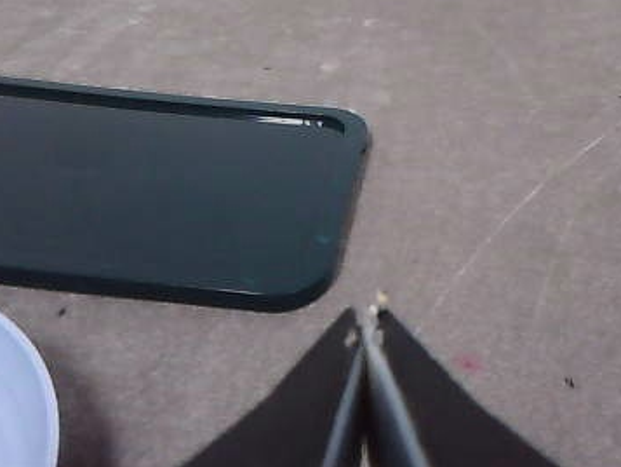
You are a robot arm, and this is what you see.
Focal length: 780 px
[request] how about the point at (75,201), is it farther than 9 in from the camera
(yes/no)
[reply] yes
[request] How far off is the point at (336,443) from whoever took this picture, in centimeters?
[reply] 9.3 cm
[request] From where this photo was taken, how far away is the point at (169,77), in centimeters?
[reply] 48.7 cm
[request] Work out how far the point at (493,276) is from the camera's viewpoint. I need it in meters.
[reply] 0.337 m
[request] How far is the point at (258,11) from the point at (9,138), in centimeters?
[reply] 23.4 cm
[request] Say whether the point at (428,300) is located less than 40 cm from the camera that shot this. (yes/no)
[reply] yes
